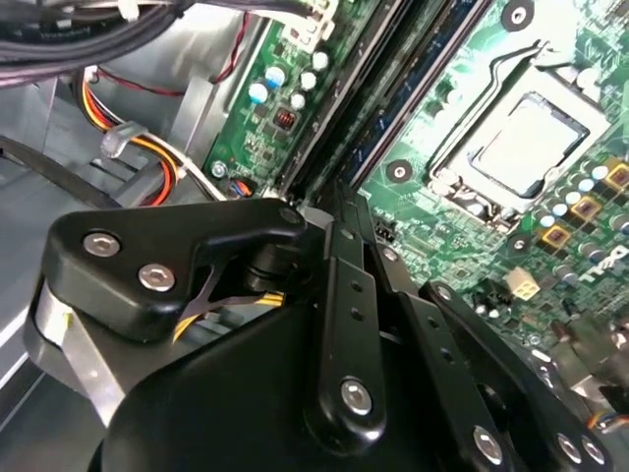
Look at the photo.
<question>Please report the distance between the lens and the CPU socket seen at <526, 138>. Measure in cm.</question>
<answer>16 centimeters.</answer>
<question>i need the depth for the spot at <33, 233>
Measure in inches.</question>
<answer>4 inches.</answer>
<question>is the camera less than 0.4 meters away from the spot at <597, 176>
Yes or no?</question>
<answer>Yes.</answer>
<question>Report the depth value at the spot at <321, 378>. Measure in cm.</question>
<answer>7 centimeters.</answer>
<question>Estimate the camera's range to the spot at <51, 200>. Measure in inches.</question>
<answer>5 inches.</answer>
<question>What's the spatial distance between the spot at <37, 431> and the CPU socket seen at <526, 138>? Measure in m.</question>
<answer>0.24 meters.</answer>
